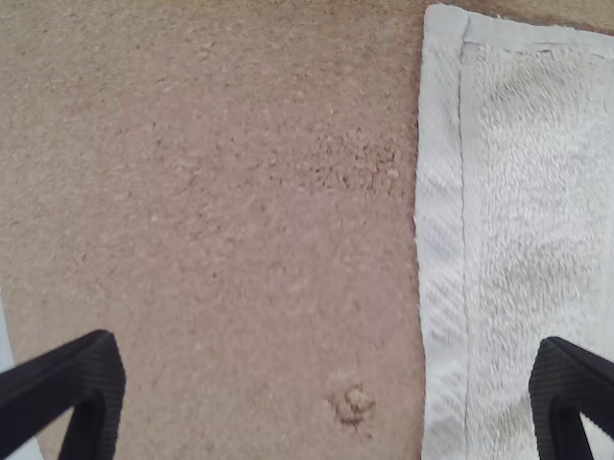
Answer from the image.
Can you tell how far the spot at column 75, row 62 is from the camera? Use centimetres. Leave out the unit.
14.2

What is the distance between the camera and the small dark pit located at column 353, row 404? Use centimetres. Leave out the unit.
15.7

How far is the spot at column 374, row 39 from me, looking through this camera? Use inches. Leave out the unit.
5.7

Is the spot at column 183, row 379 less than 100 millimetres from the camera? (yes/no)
no

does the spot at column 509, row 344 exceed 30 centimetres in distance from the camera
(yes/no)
no

